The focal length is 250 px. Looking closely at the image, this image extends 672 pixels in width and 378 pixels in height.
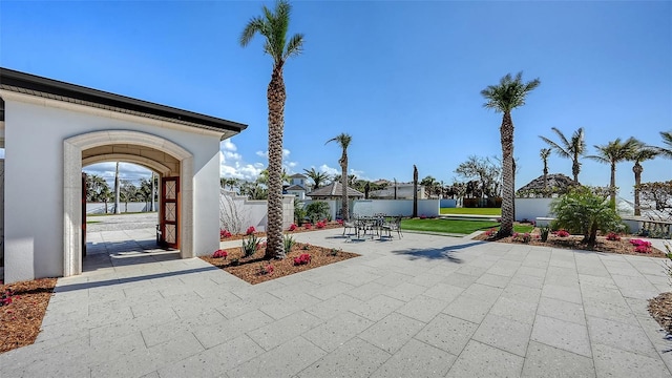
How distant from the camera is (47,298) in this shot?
4766mm

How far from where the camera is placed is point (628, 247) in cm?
947

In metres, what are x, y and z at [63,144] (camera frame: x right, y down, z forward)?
(-6.44, -1.06, 6.01)

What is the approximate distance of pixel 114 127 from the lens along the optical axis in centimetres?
672

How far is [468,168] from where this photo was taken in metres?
43.9

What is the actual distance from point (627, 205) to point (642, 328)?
12908 millimetres

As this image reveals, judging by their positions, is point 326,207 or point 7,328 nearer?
point 7,328

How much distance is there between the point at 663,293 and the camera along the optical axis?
507 centimetres

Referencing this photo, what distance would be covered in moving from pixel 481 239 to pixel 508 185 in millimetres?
3147

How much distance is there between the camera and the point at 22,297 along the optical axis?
15.6 feet

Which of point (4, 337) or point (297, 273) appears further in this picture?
point (297, 273)

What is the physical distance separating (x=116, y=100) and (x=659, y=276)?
1407cm

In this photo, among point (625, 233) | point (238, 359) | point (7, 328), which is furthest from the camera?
point (625, 233)

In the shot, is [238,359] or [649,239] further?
[649,239]

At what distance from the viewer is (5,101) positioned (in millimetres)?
5410

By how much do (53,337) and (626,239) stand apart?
58.1 feet

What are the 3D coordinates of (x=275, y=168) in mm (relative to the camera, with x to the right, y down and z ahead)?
(-1840, -624, 7750)

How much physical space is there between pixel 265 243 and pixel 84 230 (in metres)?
5.61

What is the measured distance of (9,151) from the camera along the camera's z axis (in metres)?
5.42

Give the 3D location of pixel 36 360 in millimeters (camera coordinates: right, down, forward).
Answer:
(-3514, 2012, 2980)

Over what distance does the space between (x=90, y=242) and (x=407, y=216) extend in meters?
21.8

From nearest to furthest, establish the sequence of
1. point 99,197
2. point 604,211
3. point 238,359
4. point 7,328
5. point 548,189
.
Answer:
point 238,359 < point 7,328 < point 604,211 < point 548,189 < point 99,197

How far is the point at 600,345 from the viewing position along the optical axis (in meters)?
3.30
